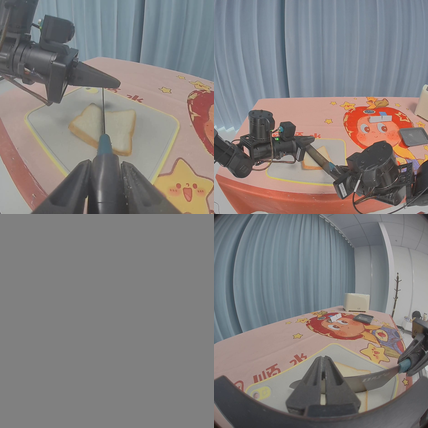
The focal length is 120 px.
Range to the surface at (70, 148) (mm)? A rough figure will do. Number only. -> 164
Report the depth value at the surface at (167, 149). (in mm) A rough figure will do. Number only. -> 159
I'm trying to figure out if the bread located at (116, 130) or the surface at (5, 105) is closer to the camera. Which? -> bread located at (116, 130)
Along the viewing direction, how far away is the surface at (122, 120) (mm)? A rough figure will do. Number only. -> 194
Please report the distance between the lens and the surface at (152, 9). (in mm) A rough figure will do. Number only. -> 699
